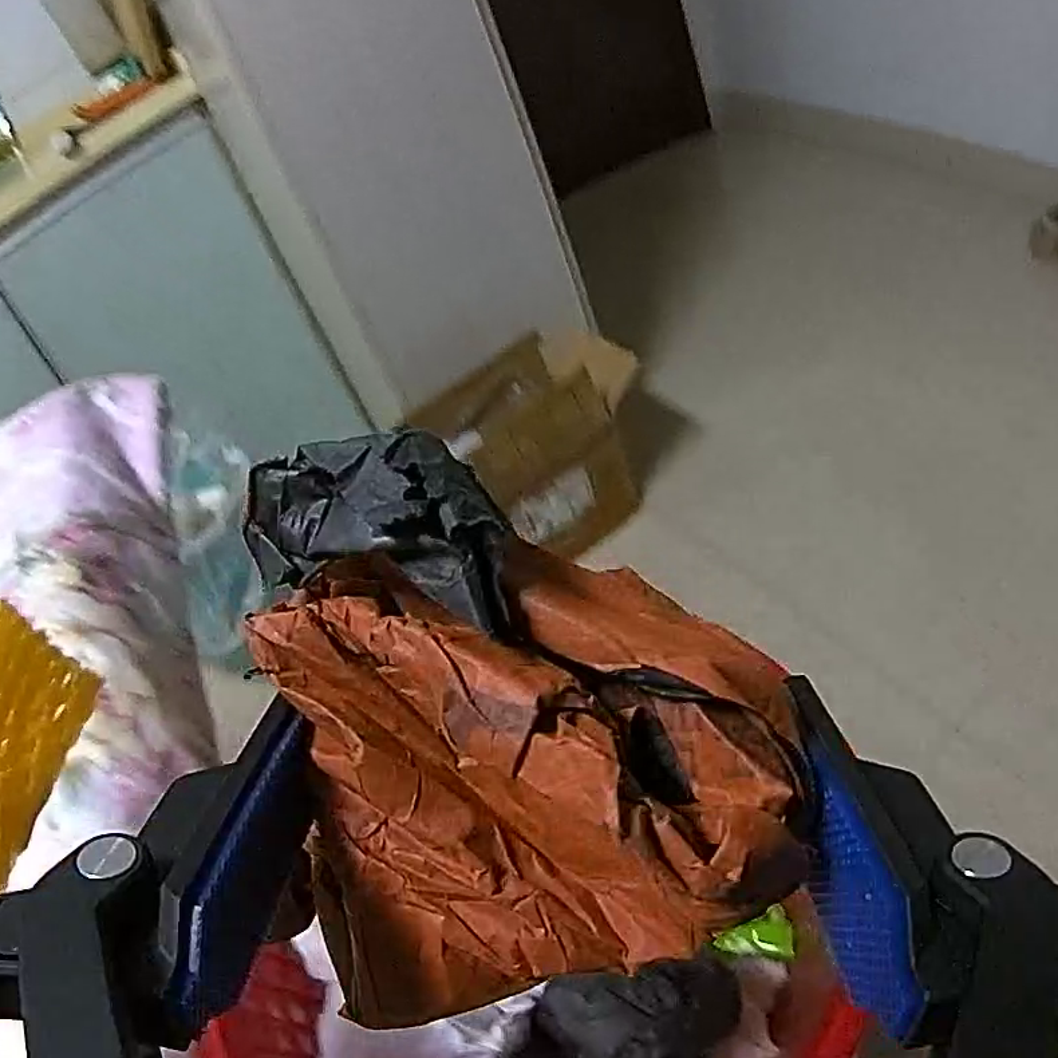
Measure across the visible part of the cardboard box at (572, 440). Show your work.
Actual size ≈ 29.1 cm
Edge pixels: (491, 359), (636, 504)
Apparent size = √((636 − 491)² + (504 − 359)²) = 205 px
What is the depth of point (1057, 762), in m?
0.75
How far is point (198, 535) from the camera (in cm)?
102.9
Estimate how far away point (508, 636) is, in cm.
9.7
